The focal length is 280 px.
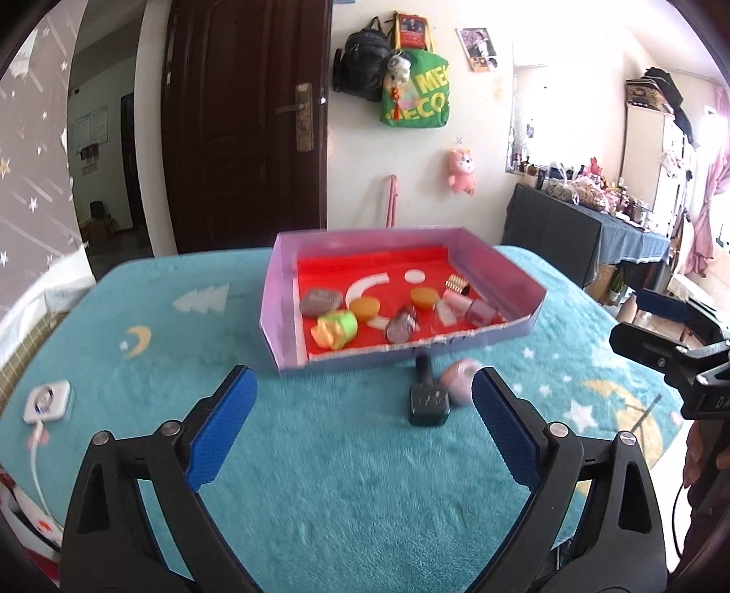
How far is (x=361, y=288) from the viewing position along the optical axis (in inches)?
15.80

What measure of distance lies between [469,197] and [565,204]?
54.0 cm

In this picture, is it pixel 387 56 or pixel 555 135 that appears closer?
pixel 387 56

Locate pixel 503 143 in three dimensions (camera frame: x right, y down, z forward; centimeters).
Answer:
(78.5, -82.5, 127.3)

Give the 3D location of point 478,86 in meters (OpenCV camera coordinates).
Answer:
(0.605, -1.063, 1.090)

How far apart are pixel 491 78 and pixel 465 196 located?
2.355ft

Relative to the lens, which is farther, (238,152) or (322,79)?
(238,152)

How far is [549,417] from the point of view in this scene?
207 millimetres

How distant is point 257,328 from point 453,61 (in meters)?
1.484

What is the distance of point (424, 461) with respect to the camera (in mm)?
186

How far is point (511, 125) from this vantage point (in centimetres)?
122.1

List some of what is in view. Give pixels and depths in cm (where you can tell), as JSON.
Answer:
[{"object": "gold ribbed cylinder", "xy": [456, 286], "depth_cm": 37.4}, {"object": "green toy", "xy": [336, 328], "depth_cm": 27.2}, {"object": "pink-walled tray", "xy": [273, 337]}, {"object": "dark-draped side table", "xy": [570, 238], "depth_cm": 103.7}, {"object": "white charger puck", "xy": [49, 402]}, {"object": "grey case", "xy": [321, 300], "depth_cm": 34.0}]

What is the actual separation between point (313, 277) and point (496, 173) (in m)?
1.408

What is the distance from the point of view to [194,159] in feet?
3.161

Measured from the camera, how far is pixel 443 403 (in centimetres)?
21.5

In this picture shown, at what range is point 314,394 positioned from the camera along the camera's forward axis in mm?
242

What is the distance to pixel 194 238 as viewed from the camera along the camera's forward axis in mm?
1173

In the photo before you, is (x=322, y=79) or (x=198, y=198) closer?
(x=322, y=79)
